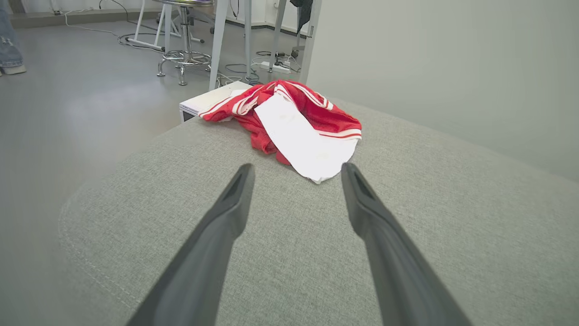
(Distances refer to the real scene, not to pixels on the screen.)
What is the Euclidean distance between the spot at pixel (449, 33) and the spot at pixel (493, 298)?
Around 59.9 cm
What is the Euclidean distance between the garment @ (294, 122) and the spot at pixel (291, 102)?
Around 3.3 cm
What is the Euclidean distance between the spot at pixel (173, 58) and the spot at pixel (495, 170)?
Around 151.6 cm
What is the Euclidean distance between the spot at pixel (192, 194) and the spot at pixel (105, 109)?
Around 111.2 cm
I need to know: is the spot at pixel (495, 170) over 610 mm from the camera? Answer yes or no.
No
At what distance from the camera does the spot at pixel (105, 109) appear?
Around 101.3 cm
